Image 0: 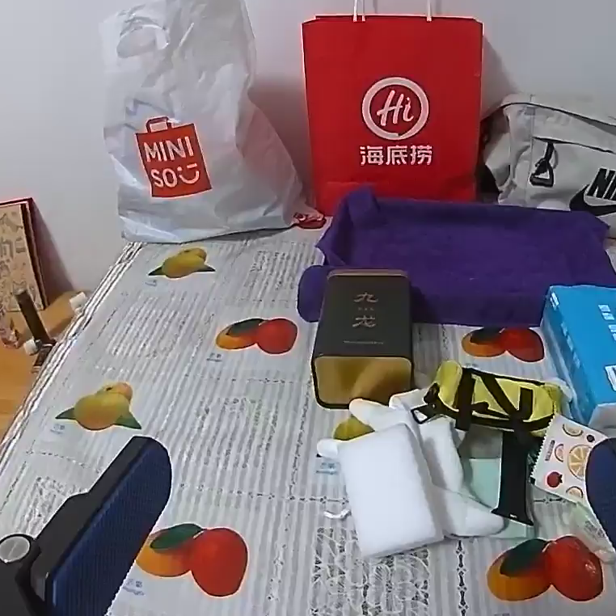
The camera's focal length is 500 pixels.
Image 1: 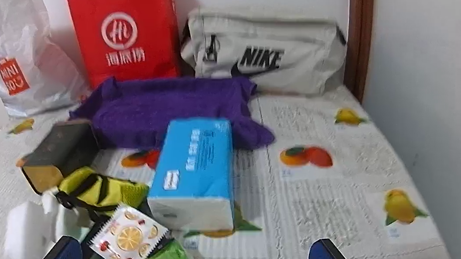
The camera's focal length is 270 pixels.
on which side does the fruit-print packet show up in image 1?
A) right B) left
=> B) left
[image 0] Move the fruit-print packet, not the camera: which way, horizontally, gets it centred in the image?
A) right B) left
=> B) left
